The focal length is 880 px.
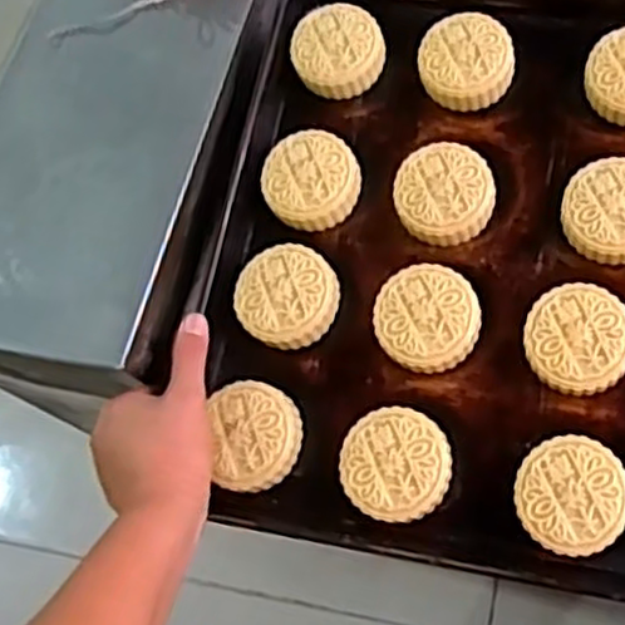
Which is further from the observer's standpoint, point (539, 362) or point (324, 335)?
point (324, 335)

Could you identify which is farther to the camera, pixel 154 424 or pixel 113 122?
pixel 113 122

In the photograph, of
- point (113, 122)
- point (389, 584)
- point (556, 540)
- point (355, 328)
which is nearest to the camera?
point (556, 540)

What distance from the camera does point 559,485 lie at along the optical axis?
0.508 meters

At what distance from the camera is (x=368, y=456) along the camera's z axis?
546 millimetres

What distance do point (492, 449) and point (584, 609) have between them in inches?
32.92

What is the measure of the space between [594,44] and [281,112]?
0.232 metres

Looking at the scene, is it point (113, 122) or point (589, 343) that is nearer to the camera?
point (589, 343)

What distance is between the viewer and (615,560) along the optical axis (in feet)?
1.671

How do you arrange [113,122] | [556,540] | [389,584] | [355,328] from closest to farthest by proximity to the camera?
[556,540]
[355,328]
[113,122]
[389,584]

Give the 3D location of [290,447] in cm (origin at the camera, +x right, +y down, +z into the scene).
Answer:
(-1.2, 8.4, 57.1)

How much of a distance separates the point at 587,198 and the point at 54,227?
372 millimetres

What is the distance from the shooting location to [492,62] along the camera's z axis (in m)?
0.590

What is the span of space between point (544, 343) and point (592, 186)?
10.9cm

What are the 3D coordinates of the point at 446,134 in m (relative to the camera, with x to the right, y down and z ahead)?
(0.096, -0.128, 0.615)

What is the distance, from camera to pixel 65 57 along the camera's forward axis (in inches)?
27.54

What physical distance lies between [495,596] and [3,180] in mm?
954

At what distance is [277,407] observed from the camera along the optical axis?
0.571 m

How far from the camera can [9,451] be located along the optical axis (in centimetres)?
171.0

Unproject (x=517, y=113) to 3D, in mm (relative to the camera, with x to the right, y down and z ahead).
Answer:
(147, -143, 607)

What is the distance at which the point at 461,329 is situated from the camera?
55.0 centimetres

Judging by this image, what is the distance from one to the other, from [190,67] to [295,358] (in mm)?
240

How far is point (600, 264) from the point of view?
0.560 meters
